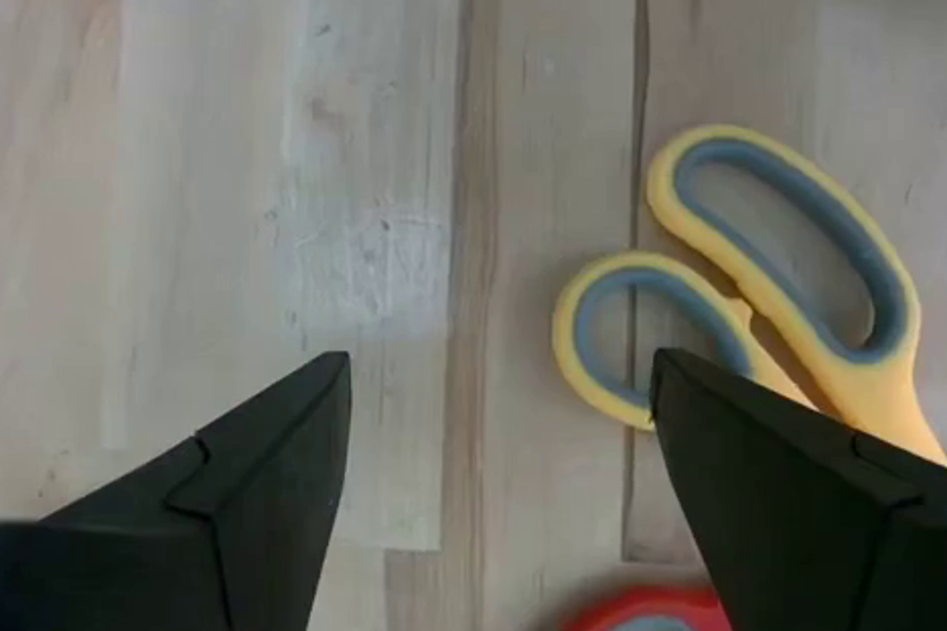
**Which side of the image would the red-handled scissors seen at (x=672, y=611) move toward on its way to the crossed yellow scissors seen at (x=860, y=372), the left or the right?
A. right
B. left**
A

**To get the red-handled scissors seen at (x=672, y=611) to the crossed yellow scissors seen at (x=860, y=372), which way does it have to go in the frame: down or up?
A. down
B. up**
B

